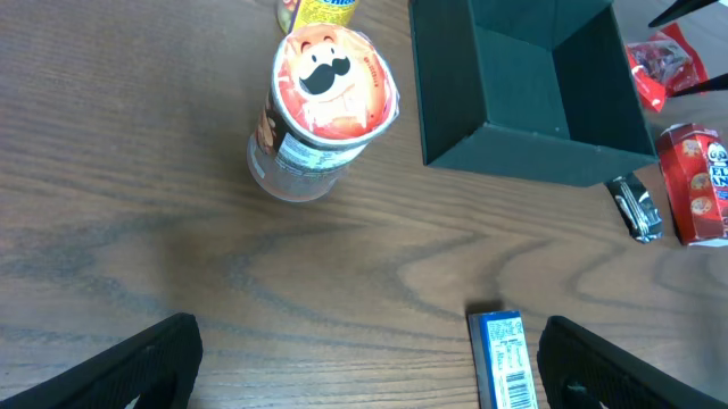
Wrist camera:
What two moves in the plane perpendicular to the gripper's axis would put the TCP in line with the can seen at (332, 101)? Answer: left by 1.7cm, up by 3.5cm
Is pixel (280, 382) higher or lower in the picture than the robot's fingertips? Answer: lower
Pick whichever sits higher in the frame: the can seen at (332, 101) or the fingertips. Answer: the can seen at (332, 101)
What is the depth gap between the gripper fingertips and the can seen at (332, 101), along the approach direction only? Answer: 13.1cm
